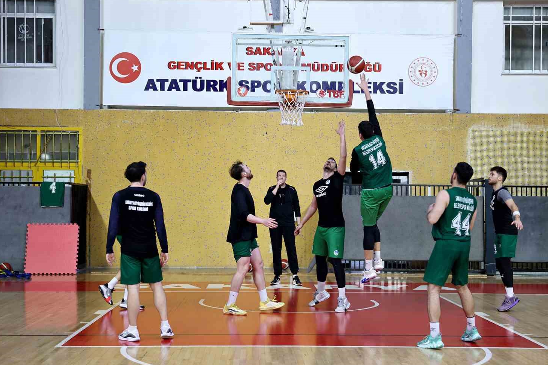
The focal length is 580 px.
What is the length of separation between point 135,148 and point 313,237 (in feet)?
17.0

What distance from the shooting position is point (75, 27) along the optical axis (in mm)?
15454

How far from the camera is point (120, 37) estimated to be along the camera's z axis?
15.2 metres

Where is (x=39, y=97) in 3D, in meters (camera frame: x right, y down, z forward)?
(-6.14, -2.22, 15.31)

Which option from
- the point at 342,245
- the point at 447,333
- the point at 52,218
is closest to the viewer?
the point at 447,333

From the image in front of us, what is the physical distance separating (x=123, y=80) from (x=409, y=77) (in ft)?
24.7

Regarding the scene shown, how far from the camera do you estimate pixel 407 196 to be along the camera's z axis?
1394cm

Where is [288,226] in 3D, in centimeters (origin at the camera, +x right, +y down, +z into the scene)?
(31, 90, 1191)

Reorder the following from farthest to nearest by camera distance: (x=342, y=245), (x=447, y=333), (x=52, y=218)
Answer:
(x=52, y=218) → (x=342, y=245) → (x=447, y=333)

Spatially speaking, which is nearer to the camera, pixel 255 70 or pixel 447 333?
pixel 447 333

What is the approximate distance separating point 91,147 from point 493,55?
11.0 m

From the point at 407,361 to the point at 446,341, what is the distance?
114 cm

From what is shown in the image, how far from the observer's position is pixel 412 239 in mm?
13875

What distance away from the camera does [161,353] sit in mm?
6025

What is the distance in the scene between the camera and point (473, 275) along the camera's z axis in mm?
13816

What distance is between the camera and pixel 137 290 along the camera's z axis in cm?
651

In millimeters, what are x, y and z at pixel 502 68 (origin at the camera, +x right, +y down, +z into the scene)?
(6141, -3062, 15617)

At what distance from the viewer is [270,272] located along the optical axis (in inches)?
568

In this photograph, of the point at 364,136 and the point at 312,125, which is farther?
the point at 312,125

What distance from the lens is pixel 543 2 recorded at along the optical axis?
15908mm

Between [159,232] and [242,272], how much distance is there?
182cm

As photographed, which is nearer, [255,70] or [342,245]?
[342,245]

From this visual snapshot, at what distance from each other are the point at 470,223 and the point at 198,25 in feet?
35.9
